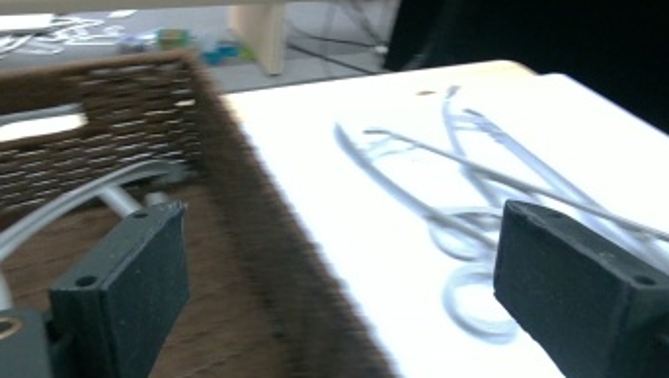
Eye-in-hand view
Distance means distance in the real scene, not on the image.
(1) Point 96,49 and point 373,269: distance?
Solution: 196.8 centimeters.
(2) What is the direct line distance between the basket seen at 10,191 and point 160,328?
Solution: 31.0 centimeters.
